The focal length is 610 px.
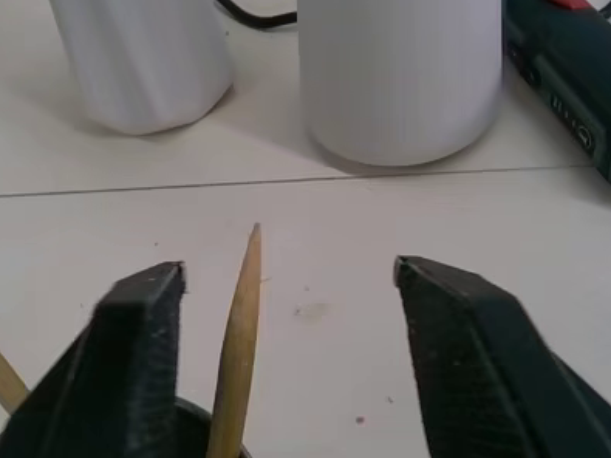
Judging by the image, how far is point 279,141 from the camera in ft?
0.942

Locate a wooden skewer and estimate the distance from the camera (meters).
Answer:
(228, 395), 0.126 meters

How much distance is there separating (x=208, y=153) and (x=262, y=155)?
0.027m

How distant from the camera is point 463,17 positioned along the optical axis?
21.8 cm

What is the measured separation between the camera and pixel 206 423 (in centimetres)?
13.3

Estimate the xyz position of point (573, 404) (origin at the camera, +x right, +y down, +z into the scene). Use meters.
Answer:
(0.027, 0.018, 0.063)

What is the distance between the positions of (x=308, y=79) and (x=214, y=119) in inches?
2.63

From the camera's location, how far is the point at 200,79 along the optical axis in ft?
0.942

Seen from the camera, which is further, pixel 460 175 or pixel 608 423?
pixel 460 175

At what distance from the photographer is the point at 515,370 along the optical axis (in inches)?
2.58

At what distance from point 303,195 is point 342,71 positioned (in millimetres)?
54

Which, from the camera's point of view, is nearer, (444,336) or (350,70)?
(444,336)

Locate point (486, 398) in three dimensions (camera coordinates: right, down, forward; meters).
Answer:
(0.019, 0.018, 0.067)

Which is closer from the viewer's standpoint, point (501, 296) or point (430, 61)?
point (501, 296)

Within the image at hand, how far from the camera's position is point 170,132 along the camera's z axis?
0.303 meters

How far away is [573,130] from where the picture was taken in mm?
245

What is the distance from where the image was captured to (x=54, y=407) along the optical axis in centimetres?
6.2

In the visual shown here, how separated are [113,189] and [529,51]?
0.632ft
